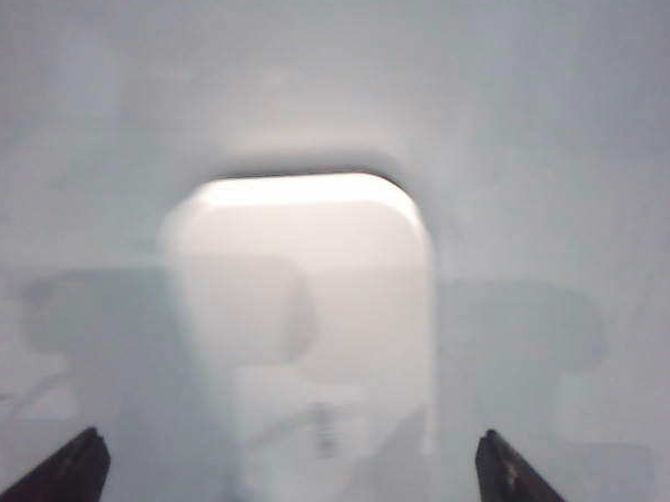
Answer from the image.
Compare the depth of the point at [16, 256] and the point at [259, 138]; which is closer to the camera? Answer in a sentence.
Of the two, the point at [16, 256] and the point at [259, 138], the one nearest the camera is the point at [259, 138].

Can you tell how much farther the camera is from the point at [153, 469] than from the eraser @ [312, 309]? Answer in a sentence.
Compared with the eraser @ [312, 309], the point at [153, 469] is farther from the lens by 0.049 meters.

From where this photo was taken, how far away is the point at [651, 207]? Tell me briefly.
The point at [651, 207] sits 0.132 meters from the camera.

